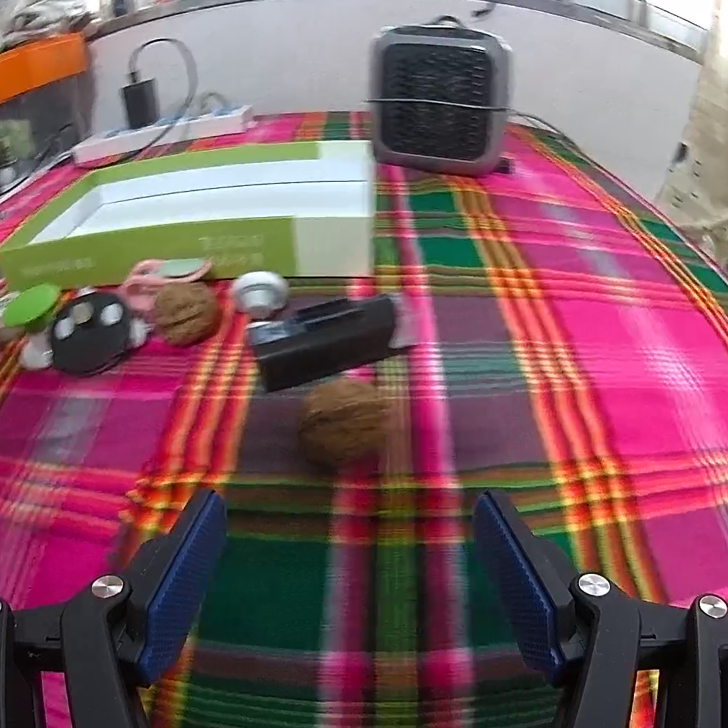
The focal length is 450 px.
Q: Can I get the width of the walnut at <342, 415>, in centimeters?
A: 2.7 centimeters
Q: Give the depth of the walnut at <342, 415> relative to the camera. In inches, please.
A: 5.3 inches
